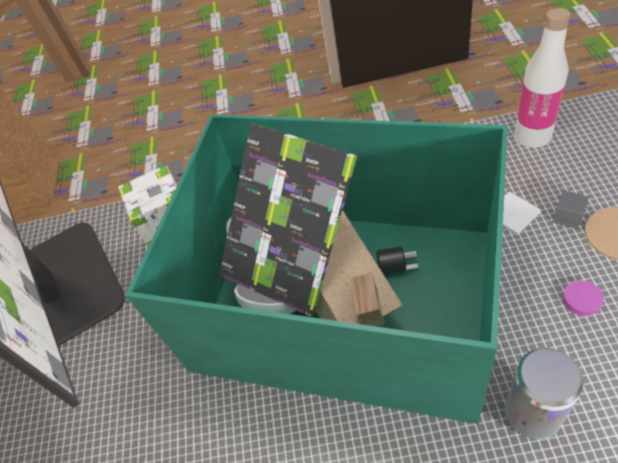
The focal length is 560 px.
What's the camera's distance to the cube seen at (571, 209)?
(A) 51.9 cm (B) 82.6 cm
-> (B) 82.6 cm
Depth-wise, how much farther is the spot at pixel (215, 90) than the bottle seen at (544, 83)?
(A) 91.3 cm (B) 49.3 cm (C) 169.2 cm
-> (C) 169.2 cm
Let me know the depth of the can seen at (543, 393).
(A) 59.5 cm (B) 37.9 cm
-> (A) 59.5 cm
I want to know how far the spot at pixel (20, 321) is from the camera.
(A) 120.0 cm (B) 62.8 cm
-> (B) 62.8 cm
